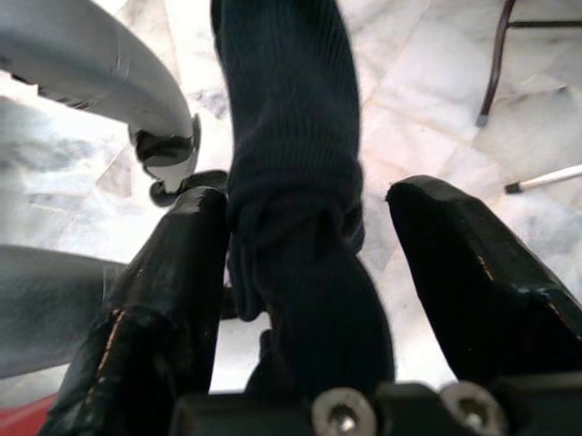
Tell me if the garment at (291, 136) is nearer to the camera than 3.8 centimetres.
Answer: no
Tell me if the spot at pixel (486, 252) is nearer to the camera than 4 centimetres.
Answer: no
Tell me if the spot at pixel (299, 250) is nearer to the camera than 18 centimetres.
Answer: yes
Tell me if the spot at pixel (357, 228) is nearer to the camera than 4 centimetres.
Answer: no
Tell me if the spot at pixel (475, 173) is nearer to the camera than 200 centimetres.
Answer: yes
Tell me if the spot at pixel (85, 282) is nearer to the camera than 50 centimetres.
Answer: yes
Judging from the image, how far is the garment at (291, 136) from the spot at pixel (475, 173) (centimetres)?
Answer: ~89.0 centimetres
